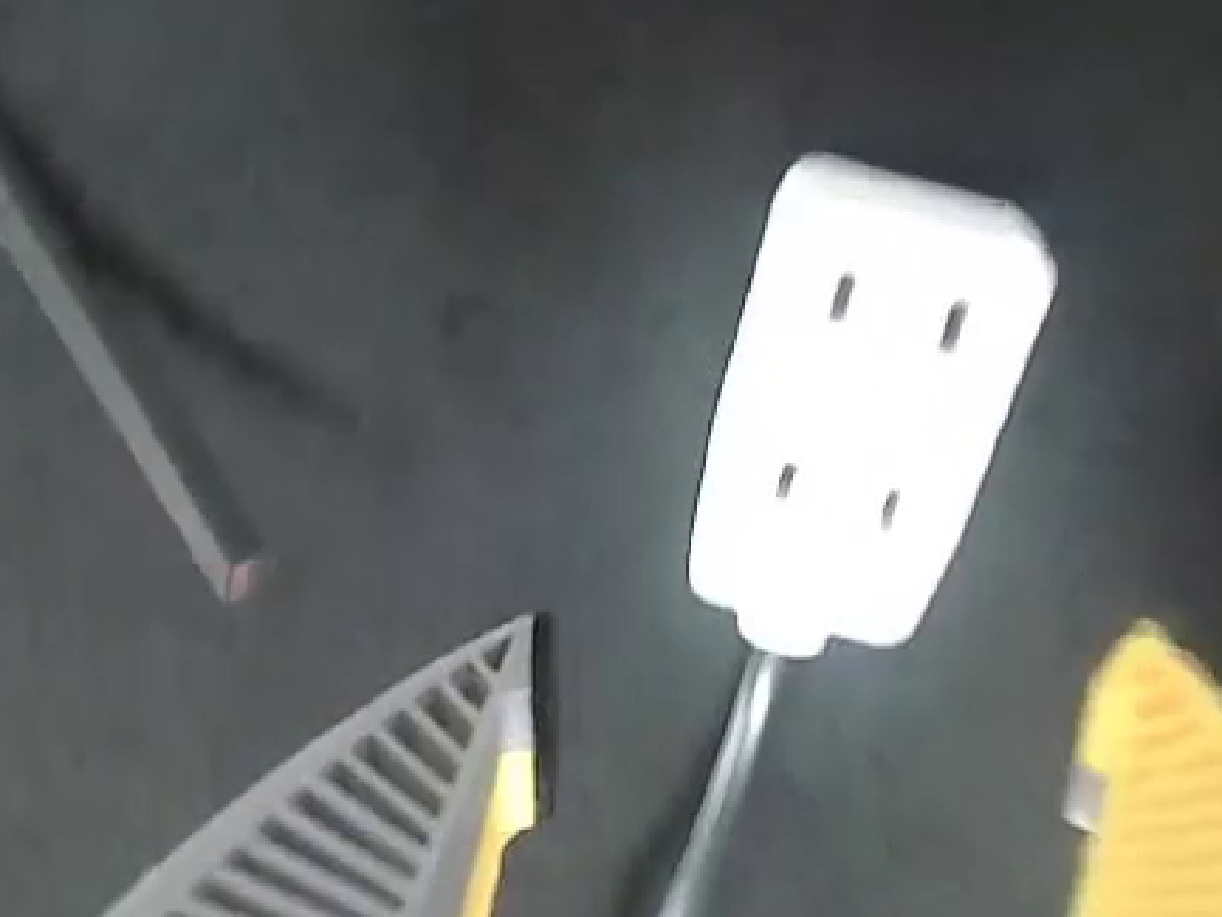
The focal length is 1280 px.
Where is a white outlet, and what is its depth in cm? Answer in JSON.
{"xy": [898, 303], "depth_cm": 14.2}
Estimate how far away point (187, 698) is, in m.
0.197
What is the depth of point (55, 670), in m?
0.199
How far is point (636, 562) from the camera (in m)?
0.177
